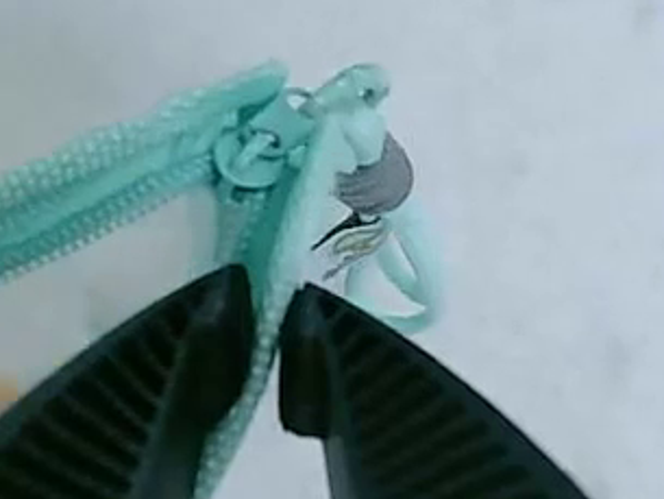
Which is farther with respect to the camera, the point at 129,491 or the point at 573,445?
the point at 573,445

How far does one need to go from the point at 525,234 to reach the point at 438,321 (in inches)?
1.56

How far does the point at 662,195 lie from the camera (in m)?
0.320

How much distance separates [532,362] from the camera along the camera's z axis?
1.028 feet

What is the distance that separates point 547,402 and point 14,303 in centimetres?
16.7

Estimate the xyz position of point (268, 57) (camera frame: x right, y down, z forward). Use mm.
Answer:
(-20, -62, 312)

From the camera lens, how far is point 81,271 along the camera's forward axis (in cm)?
30.5

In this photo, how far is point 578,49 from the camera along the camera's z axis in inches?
12.61

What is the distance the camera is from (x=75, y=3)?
31.0 centimetres

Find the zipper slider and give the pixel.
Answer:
(253,153)

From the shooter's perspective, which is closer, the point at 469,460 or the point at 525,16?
the point at 469,460

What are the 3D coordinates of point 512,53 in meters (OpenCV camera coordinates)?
(0.059, -0.064, 0.318)

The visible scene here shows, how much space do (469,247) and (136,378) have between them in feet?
0.690

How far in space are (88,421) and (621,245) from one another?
244 millimetres

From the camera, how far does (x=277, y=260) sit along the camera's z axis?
15.1cm

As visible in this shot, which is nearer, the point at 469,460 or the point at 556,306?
the point at 469,460

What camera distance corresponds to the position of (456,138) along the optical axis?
0.315m

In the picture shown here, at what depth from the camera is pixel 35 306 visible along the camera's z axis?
0.303m
